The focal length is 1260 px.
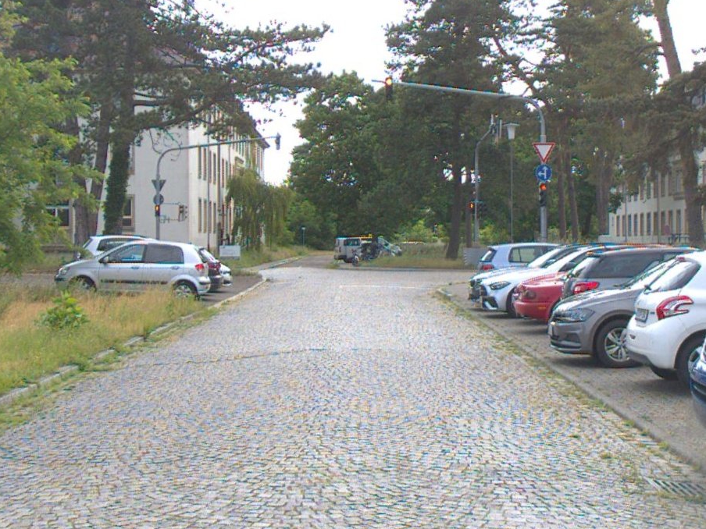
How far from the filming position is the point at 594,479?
8607 mm

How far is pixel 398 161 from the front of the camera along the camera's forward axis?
2928 inches

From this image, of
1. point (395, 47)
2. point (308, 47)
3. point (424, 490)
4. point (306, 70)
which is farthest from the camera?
point (395, 47)

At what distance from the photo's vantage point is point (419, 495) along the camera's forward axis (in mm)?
7798

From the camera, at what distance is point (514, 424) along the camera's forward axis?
10.6 metres

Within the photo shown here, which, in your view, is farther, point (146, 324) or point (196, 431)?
point (146, 324)

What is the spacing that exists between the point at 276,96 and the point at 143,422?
38.2 m

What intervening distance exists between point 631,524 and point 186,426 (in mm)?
4519

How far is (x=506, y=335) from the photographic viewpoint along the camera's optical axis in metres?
21.5

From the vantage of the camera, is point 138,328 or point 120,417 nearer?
point 120,417

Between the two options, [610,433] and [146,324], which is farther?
[146,324]

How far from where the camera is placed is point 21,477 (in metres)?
8.56

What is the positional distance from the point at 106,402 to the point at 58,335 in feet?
18.1

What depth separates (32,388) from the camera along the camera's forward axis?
44.3 ft

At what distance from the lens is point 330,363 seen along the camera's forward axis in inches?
620

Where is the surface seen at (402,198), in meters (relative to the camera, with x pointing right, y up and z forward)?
(3.03, 3.87, 76.92)

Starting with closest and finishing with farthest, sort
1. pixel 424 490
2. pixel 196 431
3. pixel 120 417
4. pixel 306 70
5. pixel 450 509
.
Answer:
pixel 450 509 < pixel 424 490 < pixel 196 431 < pixel 120 417 < pixel 306 70

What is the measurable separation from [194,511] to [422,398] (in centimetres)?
543

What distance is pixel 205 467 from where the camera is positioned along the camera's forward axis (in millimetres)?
8786

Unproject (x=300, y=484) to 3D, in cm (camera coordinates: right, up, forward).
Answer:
(-34, -134, 809)

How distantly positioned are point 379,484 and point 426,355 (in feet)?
29.8

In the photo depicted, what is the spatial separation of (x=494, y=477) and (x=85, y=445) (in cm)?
332

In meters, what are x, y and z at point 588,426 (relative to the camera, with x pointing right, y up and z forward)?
(2.07, -1.35, 11.02)
